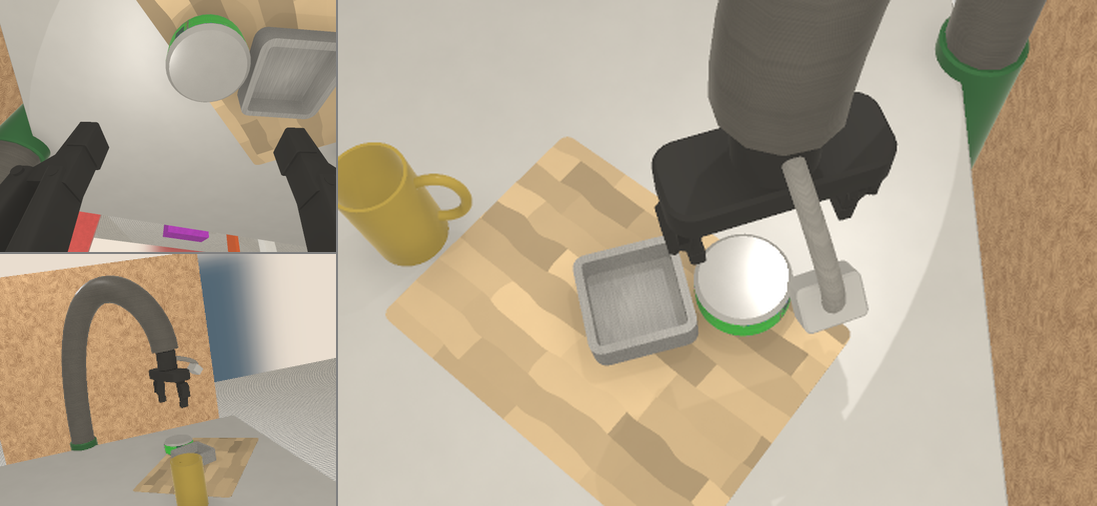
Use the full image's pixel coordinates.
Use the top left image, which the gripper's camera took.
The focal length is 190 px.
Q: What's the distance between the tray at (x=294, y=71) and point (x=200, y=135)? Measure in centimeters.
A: about 15.8 cm
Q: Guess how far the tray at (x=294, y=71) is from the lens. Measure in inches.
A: about 8.2 in
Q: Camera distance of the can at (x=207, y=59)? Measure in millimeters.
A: about 178 mm
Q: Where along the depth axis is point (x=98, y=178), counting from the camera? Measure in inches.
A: about 17.3 in
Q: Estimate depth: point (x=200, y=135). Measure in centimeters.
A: about 30.7 cm
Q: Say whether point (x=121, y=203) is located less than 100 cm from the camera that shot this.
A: yes
